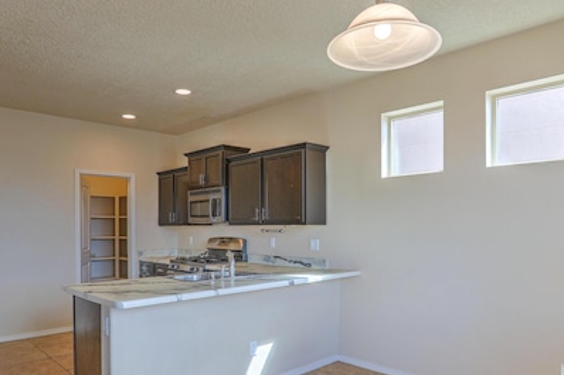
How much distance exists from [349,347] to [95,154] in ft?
13.2

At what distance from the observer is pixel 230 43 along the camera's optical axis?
3.32m

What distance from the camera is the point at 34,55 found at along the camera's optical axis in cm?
346

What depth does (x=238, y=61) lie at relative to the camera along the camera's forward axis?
3686 millimetres

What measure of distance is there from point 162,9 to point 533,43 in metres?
2.55

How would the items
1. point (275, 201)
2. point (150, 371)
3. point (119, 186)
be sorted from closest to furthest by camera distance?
point (150, 371) < point (275, 201) < point (119, 186)

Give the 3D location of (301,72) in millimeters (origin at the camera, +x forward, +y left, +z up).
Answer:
(3965, -162, 1007)

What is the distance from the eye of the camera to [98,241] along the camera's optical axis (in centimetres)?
737

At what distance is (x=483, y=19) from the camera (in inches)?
119

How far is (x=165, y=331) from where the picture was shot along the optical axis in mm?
2786

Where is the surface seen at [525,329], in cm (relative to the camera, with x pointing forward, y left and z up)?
(305, -175, -103)

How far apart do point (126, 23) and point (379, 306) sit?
3.07m

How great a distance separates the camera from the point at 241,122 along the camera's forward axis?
5.46 m

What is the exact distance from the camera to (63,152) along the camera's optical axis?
5.35 metres

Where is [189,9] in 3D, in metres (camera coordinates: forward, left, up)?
(2.81, 0.59, 1.11)

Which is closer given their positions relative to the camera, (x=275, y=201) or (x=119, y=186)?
(x=275, y=201)

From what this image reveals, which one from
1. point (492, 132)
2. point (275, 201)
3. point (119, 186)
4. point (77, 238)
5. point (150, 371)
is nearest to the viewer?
point (150, 371)

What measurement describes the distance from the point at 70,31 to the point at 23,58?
0.75 meters

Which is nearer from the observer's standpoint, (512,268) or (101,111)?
(512,268)

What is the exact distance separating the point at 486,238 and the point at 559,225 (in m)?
0.47

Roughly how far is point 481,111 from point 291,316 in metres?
2.26

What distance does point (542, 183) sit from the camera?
121 inches

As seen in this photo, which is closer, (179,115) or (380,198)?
(380,198)
